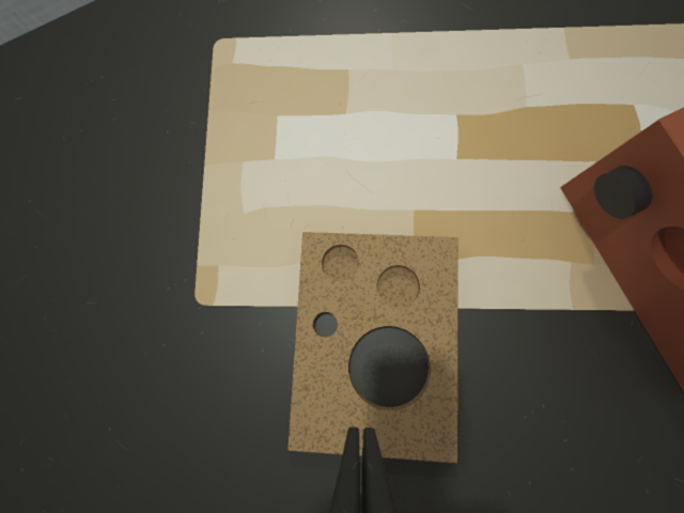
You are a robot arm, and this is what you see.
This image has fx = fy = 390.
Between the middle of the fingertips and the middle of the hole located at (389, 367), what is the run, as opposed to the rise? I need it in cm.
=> 1.6 centimeters
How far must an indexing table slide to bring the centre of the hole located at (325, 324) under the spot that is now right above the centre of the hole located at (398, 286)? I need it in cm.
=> 5.2 centimeters
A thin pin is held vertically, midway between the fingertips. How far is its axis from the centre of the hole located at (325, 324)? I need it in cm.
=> 3.7 centimeters
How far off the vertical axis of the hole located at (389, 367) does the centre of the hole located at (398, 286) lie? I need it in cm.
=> 5.0 centimeters
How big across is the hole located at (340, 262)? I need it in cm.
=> 2.4 centimeters
